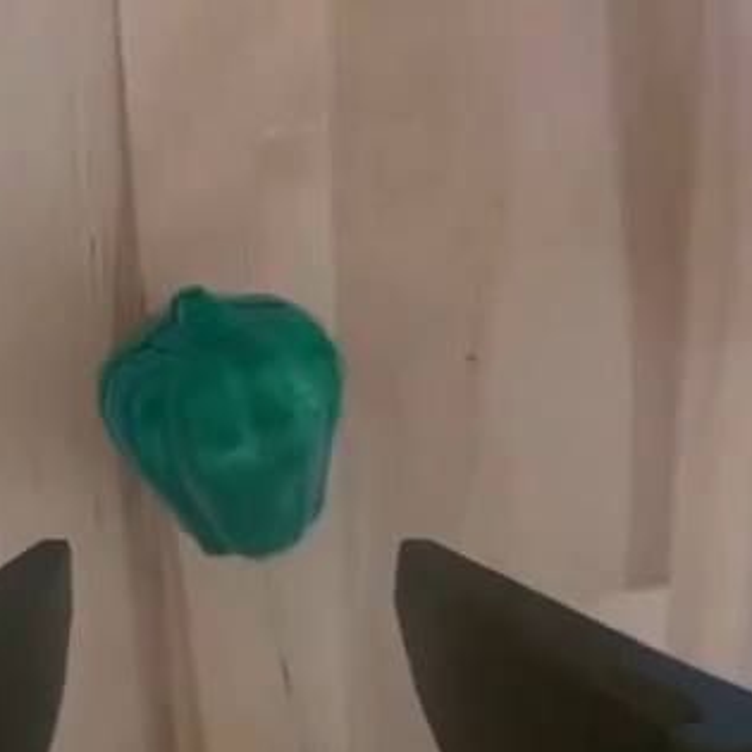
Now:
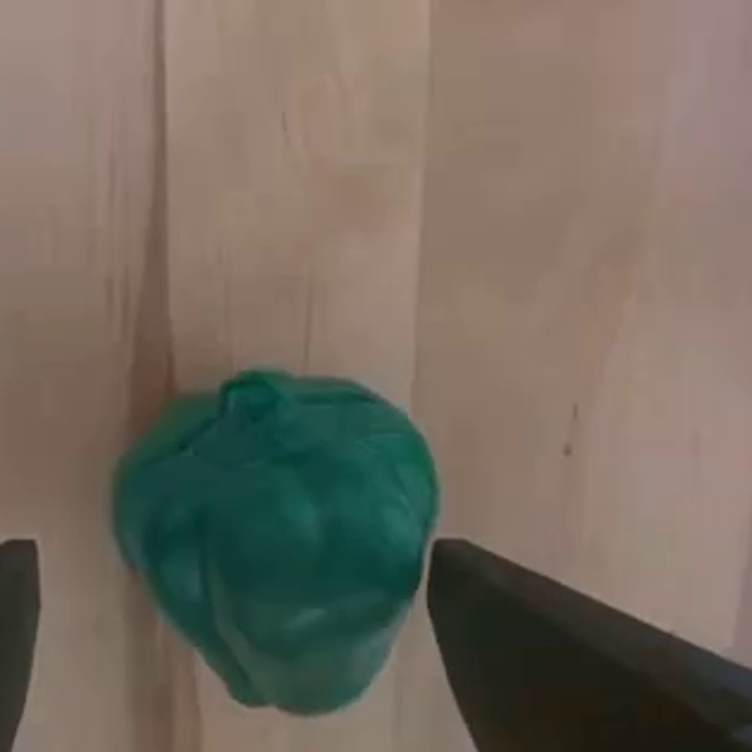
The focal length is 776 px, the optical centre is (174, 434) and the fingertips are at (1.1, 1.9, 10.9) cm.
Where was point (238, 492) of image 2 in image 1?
[185, 372]
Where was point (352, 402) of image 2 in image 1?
[270, 308]
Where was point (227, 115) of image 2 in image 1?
[175, 99]
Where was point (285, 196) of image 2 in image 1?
[223, 162]
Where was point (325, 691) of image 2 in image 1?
[264, 524]
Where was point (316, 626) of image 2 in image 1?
[248, 468]
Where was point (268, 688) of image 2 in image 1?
[223, 530]
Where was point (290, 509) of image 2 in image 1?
[221, 379]
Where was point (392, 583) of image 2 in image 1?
[302, 433]
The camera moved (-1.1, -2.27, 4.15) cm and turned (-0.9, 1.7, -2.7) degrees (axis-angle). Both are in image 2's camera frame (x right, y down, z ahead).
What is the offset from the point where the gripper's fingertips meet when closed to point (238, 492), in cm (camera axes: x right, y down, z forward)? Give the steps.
In image 1: (185, 372)
Lens distortion: small
Without the rotation = (185, 372) rotated by (0.9, -1.7, 2.7) degrees = (165, 360)
Shift in y = 360 - 492 = -132 px
Pixels from centre = 360 - 434 = -74 px
Depth = (focal length * move down - pixels from centre * move ahead) / shift = (776 * (-2.27) - (-74) * 4.15) / (-132) = (-1761.52 - (-307.1)) / (-132) = -1454.42 / (-132) = 11.0 cm
Right of the camera = (x - centre x) * depth / focal length = (238 - 174) * 11.0 / 776 = 0.9 cm
Down from the camera = (y - centre y) * depth / focal length = (492 - 434) * 11.0 / 776 = 0.8 cm
Offset = (right, down, depth) - fingertips = (0.9, 0.8, 11.0) - (1.1, 1.9, 10.9) = (-0.2, -1.1, 0.1) cm
If I closed now, would that point be between the fingertips? yes
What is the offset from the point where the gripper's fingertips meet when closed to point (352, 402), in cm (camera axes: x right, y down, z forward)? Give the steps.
In image 1: (270, 308)
Lens distortion: small
Without the rotation = (270, 308) rotated by (0.9, -1.7, 2.7) degrees = (253, 300)
Shift in y = 300 - 402 = -102 px
Pixels from centre = 300 - 434 = -134 px
Depth = (focal length * move down - pixels from centre * move ahead) / shift = (776 * (-2.27) - (-134) * 4.15) / (-102) = (-1761.52 - (-556.1)) / (-102) = -1205.42 / (-102) = 11.8 cm
Right of the camera = (x - centre x) * depth / focal length = (352 - 174) * 11.8 / 776 = 2.7 cm
Down from the camera = (y - centre y) * depth / focal length = (402 - 434) * 11.8 / 776 = -0.5 cm
Offset = (right, down, depth) - fingertips = (2.7, -0.5, 11.8) - (1.1, 1.9, 10.9) = (1.6, -2.4, 0.9) cm
If I closed now, would that point be between the fingertips? no
